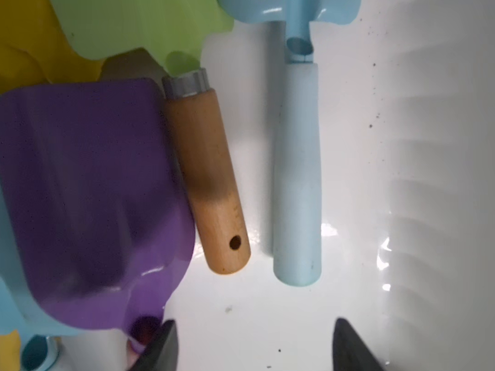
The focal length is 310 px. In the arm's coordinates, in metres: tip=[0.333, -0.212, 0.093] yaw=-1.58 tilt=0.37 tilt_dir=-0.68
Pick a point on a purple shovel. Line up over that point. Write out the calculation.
Purple shovel: at (86, 197)
Going straight down, the gripper lands at: (229, 263)
Gap right in the picture ≈ -0.051 m
Gap up in the picture ≈ 0.037 m
Picture right, in the arm's axes = (cos(yaw), sin(yaw)) = (cos(-1.58), sin(-1.58)) = (-0.009, -1.000)
Picture up, in the arm's axes = (-sin(yaw), cos(yaw)) = (1.000, -0.009)
Move = gap right × picture right + gap up × picture up = -0.051 × (-0.009, -1.000) + 0.037 × (1.000, -0.009) = (0.037, 0.051) m
New position = tip + move = (0.333, -0.212) + (0.037, 0.051) = (0.370, -0.161) m
Length of the move = √(0.037² + 0.051²) = 0.063 m
Lined up to begin with (within 0.02 m)? 0.063 ≥ 0.02, so no
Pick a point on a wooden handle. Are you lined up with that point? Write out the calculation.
Wooden handle: at (210, 176)
Going straight down, the gripper lands at: (229, 263)
Gap right in the picture ≈ -0.008 m
Gap up in the picture ≈ 0.039 m
Picture right, in the arm's axes = (cos(yaw), sin(yaw)) = (cos(-1.58), sin(-1.58)) = (-0.009, -1.000)
Picture up, in the arm's axes = (-sin(yaw), cos(yaw)) = (1.000, -0.009)
Move = gap right × picture right + gap up × picture up = -0.008 × (-0.009, -1.000) + 0.039 × (1.000, -0.009) = (0.039, 0.008) m
New position = tip + move = (0.333, -0.212) + (0.039, 0.008) = (0.372, -0.204) m
Length of the move = √(0.039² + 0.008²) = 0.040 m
Lined up (within 0.02 m)? 0.040 ≥ 0.02, so no
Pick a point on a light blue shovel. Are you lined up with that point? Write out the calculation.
Light blue shovel: at (294, 125)
Going straight down, the gripper lands at: (229, 263)
Gap right in the picture ≈ 0.028 m
Gap up in the picture ≈ 0.057 m
Picture right, in the arm's axes = (cos(yaw), sin(yaw)) = (cos(-1.58), sin(-1.58)) = (-0.009, -1.000)
Picture up, in the arm's axes = (-sin(yaw), cos(yaw)) = (1.000, -0.009)
Move = gap right × picture right + gap up × picture up = 0.028 × (-0.009, -1.000) + 0.057 × (1.000, -0.009) = (0.057, -0.029) m
New position = tip + move = (0.333, -0.212) + (0.057, -0.029) = (0.390, -0.241) m
Length of the move = √(0.057² + (-0.029)²) = 0.064 m
Lined up (within 0.02 m)? 0.064 ≥ 0.02, so no
